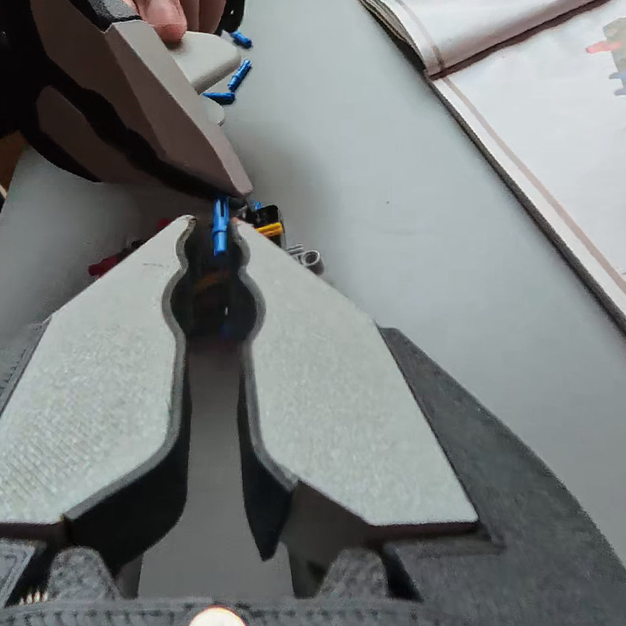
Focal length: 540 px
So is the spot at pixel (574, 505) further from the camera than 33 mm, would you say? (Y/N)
Y
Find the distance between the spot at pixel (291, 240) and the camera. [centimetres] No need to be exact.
Around 24 cm
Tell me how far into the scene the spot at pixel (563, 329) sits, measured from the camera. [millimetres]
Around 182 mm
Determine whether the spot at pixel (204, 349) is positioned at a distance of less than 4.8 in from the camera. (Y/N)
N
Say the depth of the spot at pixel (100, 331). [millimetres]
Around 89 mm
